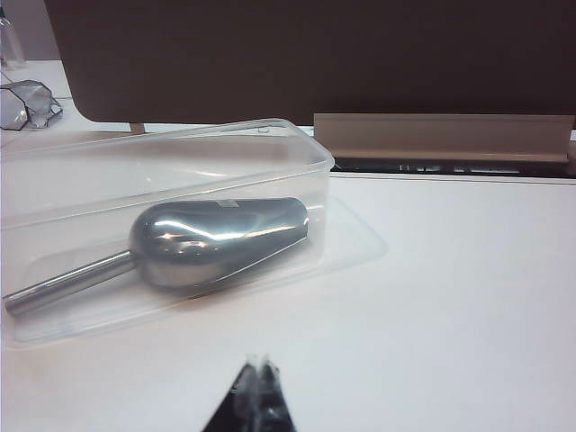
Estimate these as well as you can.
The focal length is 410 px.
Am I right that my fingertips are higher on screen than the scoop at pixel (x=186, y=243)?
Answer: no
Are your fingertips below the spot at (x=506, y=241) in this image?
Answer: yes
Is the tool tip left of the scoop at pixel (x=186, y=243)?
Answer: no
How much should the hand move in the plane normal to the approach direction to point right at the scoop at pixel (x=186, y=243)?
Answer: left by 85 millimeters, down by 118 millimeters
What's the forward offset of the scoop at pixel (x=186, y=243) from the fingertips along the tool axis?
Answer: 215 millimeters
